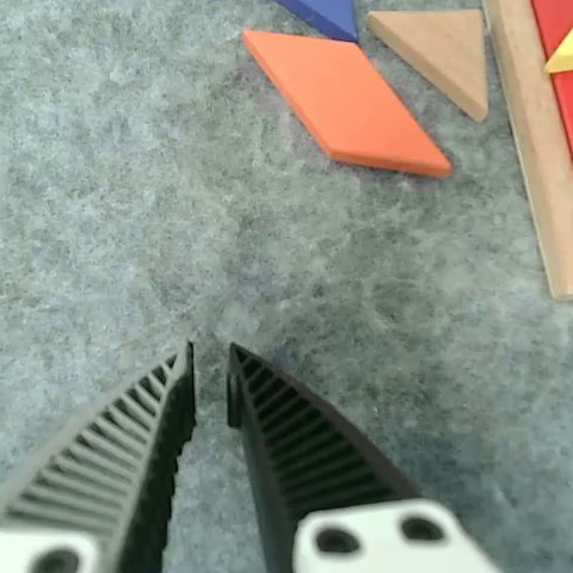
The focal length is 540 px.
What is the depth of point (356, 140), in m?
0.15
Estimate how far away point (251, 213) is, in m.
0.15
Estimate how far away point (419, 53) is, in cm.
16.0
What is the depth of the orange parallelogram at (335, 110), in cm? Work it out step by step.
Physical size ≈ 2.6 cm
Edges: (309, 131), (380, 75)
Size in the image = √((380 - 309)² + (131 - 75)²) = 90 px
Depth = focal length · physical size / size in the image = 540 · 2.6 / 90 = 15.6 cm
